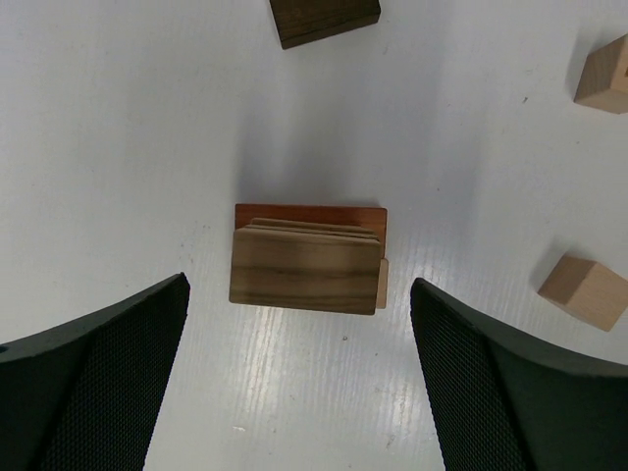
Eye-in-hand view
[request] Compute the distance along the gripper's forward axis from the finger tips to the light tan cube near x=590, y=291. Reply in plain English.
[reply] Ignoring sideways offset, the light tan cube near x=590, y=291 is ahead of the fingertips along the tool axis by 1.3 inches.
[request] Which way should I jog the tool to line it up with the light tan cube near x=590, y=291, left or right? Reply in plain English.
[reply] The lateral correction needed for the light tan cube near x=590, y=291 is to the right.
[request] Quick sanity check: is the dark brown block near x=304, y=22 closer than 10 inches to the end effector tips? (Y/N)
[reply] Y.
